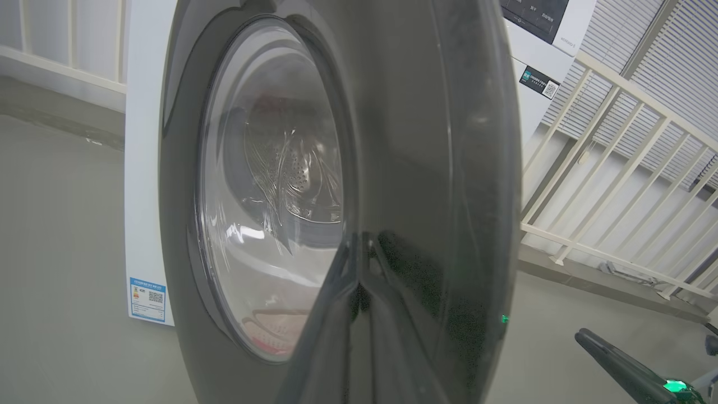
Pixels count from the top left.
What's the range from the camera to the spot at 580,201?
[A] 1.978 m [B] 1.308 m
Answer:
B
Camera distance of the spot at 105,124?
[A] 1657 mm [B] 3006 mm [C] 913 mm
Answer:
C
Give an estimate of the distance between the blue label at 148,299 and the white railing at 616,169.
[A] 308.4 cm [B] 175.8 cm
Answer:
B
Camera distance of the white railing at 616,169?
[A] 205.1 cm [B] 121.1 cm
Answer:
B
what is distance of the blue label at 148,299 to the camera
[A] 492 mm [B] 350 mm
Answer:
A
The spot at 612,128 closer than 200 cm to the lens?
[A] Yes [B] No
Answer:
A
